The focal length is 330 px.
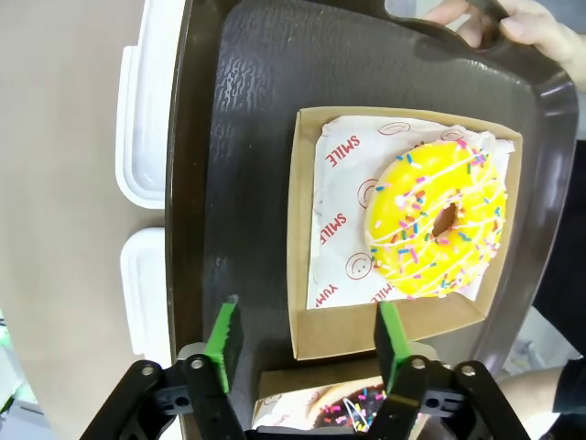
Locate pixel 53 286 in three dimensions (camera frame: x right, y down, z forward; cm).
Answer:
(-33.1, 8.0, 36.8)

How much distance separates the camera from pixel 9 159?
0.306 meters

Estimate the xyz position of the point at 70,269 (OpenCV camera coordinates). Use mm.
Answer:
(-296, 54, 368)

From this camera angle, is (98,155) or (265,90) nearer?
(265,90)

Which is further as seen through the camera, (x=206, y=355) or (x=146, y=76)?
(x=146, y=76)

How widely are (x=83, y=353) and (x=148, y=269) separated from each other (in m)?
0.197

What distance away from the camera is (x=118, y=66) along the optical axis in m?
0.311

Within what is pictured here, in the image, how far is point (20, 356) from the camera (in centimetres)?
38.4

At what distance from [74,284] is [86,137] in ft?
0.640

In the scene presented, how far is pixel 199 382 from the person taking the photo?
0.089 m

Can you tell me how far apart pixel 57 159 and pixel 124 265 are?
157 millimetres

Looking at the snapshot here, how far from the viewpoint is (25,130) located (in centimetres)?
30.2

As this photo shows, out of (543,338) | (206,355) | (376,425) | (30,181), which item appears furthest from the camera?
(543,338)

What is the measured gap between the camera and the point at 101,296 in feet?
1.277

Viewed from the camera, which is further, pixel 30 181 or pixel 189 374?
pixel 30 181

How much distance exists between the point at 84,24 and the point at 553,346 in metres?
3.524

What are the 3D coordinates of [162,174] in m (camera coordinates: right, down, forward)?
(-0.148, -0.060, 0.352)

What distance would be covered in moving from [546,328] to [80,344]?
3.077 meters

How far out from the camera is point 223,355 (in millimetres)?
108

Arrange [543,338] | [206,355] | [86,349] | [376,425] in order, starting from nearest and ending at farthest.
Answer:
[376,425] < [206,355] < [86,349] < [543,338]

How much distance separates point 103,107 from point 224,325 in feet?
1.073

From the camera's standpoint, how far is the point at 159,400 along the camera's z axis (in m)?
0.089

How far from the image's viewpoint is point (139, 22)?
299 mm
